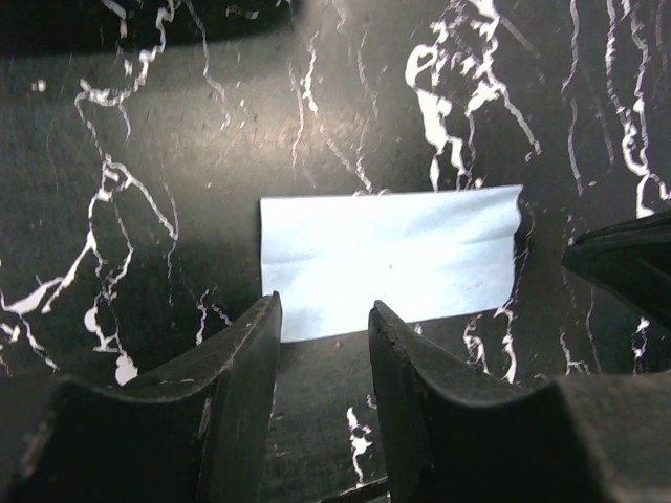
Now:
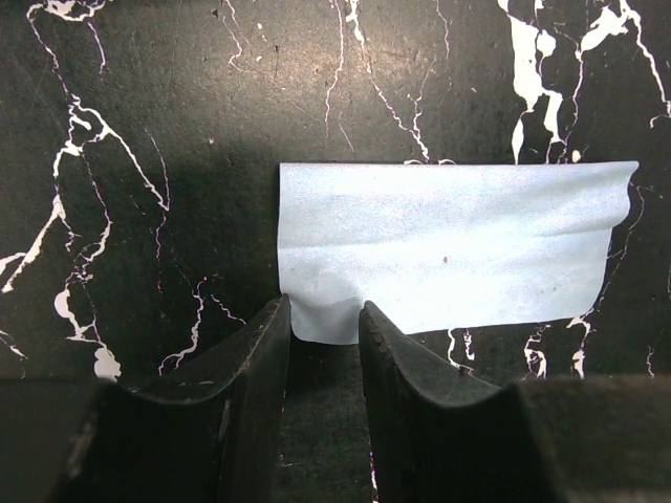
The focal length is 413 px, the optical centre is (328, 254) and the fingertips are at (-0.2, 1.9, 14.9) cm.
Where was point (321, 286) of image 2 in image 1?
[296, 292]
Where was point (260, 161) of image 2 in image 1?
[246, 198]
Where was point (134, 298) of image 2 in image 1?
[150, 311]
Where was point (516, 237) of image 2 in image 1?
[442, 246]
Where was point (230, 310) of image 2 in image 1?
[227, 317]
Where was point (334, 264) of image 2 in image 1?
[306, 274]
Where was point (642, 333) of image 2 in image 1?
[552, 318]
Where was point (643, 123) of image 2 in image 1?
[521, 158]
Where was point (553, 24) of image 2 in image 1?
[447, 94]
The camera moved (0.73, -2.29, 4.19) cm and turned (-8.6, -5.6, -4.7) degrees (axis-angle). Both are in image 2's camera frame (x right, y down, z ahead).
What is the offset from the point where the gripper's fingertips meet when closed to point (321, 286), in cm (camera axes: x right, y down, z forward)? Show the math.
Same point in image 1: (296, 292)
Lens distortion: small
Without the rotation = (296, 292) rotated by (8.6, 5.6, 4.7) degrees = (336, 229)
Parallax in y = 229 − 286 = -57 px
Pixels from centre = 229 − 254 = -25 px
Depth = (focal length × move down − pixels from centre × move ahead) / parallax = (413 × (-2.29) − (-25) × 4.19) / (-57) = (-945.77 − (-104.75)) / (-57) = -841.02 / (-57) = 14.8 cm
Right of the camera = (x − centre x) × depth / focal length = (321 − 328) × 14.8 / 413 = -0.3 cm
Down from the camera = (y − centre y) × depth / focal length = (286 − 254) × 14.8 / 413 = 1.1 cm
Offset = (right, down, depth) − fingertips = (-0.3, 1.1, 14.8) − (-0.2, 1.9, 14.9) = (-0.1, -0.8, -0.1) cm
Between the fingers? yes
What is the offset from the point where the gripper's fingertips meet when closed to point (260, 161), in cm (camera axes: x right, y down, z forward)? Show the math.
Same point in image 1: (246, 198)
Lens distortion: small
Without the rotation = (246, 198) rotated by (8.6, 5.6, 4.7) degrees = (293, 129)
Parallax in x = 293 − 260 = 33 px
Pixels from centre = 293 − 328 = -35 px
Depth = (focal length × move right − pixels from centre × move ahead) / parallax = (413 × 0.73 − (-35) × 4.19) / 33 = (301.49 − (-146.65)) / 33 = 448.14 / 33 = 13.6 cm
Right of the camera = (x − centre x) × depth / focal length = (260 − 328) × 13.6 / 413 = -2.2 cm
Down from the camera = (y − centre y) × depth / focal length = (161 − 254) × 13.6 / 413 = -3.1 cm
Offset = (right, down, depth) − fingertips = (-2.2, -3.1, 13.6) − (-0.2, 1.9, 14.9) = (-2.0, -5.0, -1.3) cm
Between the fingers? no
